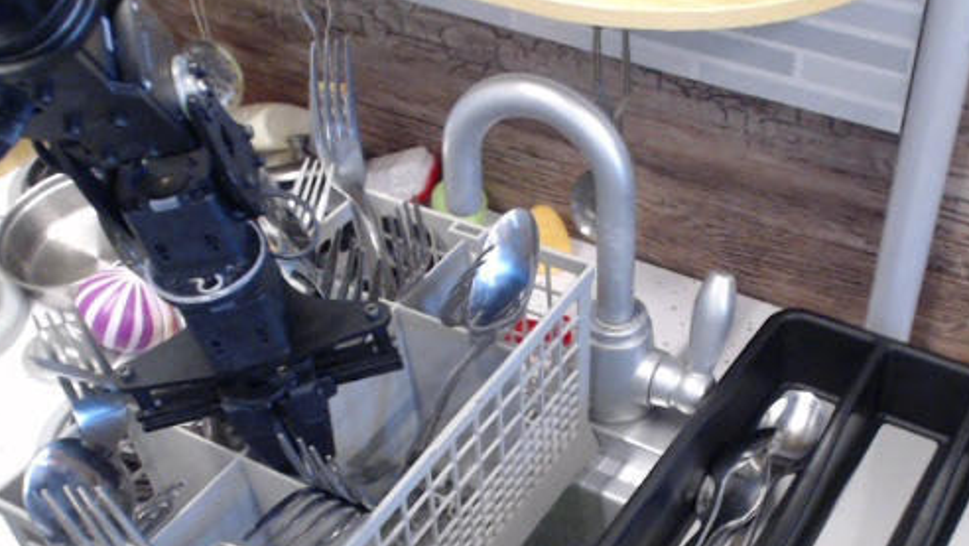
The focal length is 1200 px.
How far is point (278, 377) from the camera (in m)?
0.455
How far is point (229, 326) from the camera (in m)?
0.417
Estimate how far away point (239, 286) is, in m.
0.396
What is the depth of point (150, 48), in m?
0.323
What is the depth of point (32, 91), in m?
0.296
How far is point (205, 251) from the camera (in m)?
0.389
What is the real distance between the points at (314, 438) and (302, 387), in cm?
3.0
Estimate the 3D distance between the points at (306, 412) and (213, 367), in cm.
4.0
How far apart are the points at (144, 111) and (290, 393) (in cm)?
14.9
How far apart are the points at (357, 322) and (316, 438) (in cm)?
5.6
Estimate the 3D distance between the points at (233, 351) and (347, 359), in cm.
4.5
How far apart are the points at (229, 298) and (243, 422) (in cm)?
7.0
